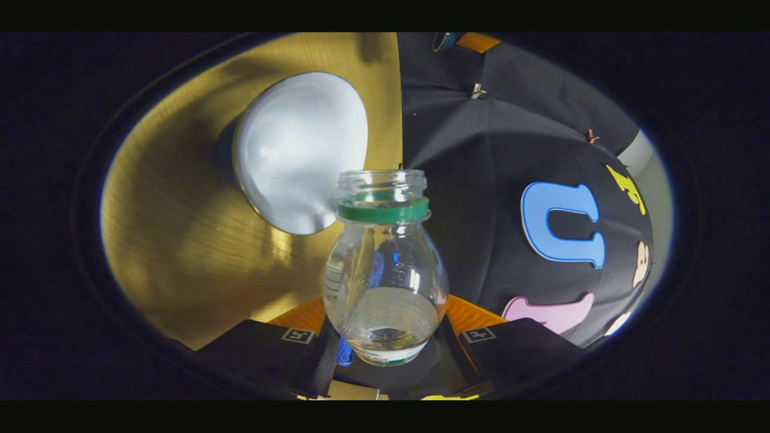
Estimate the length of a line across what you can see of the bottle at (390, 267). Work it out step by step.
Physical size ≈ 5.9 cm
Endpoints: (325, 267), (443, 267)
Apparent size = 443 − 325 = 118 px
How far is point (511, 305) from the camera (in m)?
0.320
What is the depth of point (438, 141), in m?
0.441
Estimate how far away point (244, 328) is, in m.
0.061
